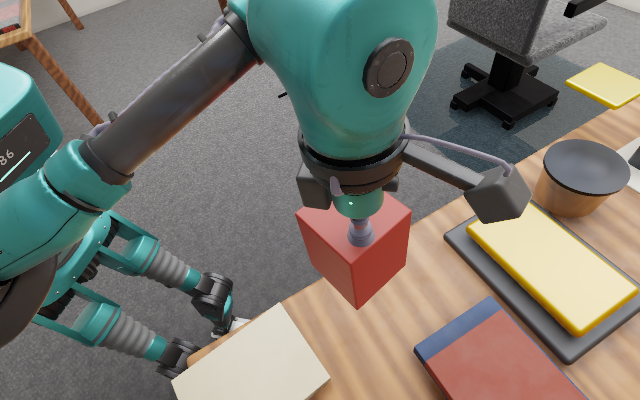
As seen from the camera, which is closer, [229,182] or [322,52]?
[322,52]

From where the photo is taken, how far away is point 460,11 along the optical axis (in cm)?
165.1

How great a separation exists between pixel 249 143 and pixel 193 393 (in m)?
1.666

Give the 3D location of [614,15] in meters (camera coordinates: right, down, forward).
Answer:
(1.989, -1.246, 2.370)

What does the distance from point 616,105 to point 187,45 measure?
301.2 centimetres

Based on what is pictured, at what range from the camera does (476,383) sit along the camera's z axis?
0.496m

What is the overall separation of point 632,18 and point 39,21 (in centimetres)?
501.3

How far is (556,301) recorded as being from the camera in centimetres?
55.4

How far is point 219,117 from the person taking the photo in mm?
2283

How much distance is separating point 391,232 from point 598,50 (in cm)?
266.4

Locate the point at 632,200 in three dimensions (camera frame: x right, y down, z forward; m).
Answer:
(0.619, 0.001, 0.695)

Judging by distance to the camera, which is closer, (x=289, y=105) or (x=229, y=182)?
(x=229, y=182)

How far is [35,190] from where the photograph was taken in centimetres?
19.0

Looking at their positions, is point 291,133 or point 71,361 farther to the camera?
point 291,133

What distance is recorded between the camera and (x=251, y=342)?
0.611 metres

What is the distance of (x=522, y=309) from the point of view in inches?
22.90

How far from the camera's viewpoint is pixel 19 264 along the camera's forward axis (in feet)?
0.672

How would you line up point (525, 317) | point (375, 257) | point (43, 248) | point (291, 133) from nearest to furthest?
point (43, 248), point (375, 257), point (525, 317), point (291, 133)

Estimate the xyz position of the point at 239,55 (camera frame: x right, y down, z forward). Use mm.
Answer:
(-45, -81, 196)

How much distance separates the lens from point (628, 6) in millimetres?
2371

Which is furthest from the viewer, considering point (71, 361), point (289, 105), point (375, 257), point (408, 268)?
point (289, 105)

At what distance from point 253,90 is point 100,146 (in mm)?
2358

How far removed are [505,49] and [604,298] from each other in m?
1.362
